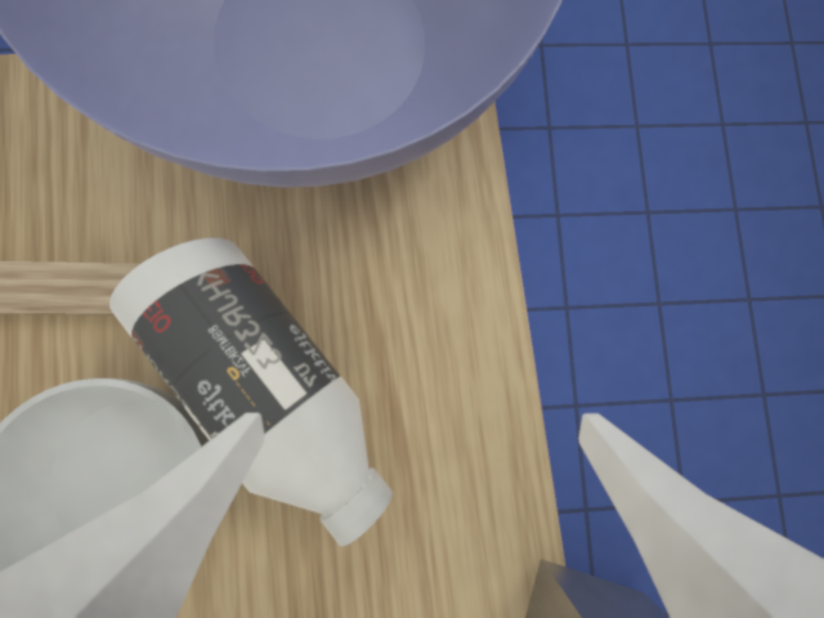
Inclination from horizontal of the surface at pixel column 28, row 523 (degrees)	59
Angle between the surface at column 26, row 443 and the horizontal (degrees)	67
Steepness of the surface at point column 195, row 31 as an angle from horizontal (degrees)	33
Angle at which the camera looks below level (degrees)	83
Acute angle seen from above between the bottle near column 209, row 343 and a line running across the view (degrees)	51
